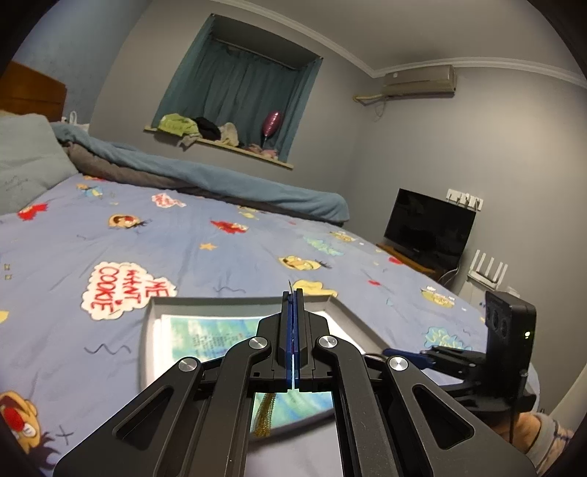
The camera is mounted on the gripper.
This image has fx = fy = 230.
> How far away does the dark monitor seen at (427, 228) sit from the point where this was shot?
144.6 centimeters.
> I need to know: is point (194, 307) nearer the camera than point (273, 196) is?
Yes.
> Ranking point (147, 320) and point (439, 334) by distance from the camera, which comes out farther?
Point (439, 334).
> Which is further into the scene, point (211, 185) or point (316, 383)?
Point (211, 185).
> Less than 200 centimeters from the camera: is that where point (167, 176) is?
Yes.
